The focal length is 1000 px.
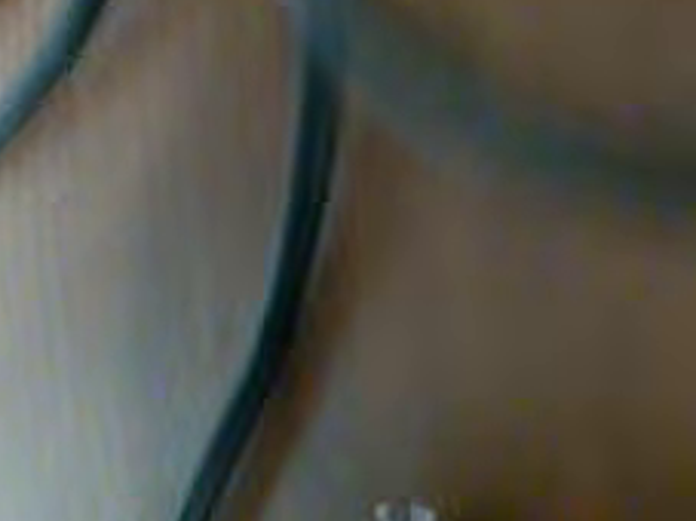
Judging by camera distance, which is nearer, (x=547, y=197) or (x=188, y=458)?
(x=547, y=197)

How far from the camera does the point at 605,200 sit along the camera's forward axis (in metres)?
0.08

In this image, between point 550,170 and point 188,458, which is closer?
point 550,170

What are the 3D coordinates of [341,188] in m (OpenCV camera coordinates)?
(-0.001, -0.007, 0.100)

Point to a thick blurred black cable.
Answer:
(666, 142)

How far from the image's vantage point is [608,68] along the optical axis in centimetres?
8.2

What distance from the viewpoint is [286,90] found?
103mm

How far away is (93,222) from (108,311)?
1.2 centimetres

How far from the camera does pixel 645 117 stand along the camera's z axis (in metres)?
0.08

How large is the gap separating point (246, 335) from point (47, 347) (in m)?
0.04

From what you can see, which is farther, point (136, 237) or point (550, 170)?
point (136, 237)

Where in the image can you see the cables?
(237, 403)

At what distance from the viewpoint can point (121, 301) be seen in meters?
0.12

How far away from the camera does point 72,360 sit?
0.13 metres

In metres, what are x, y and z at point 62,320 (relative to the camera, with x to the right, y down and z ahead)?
(-0.038, 0.008, 0.130)

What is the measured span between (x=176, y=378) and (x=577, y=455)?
0.165ft

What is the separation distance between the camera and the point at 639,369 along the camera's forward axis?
0.269 ft

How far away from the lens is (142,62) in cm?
11.7
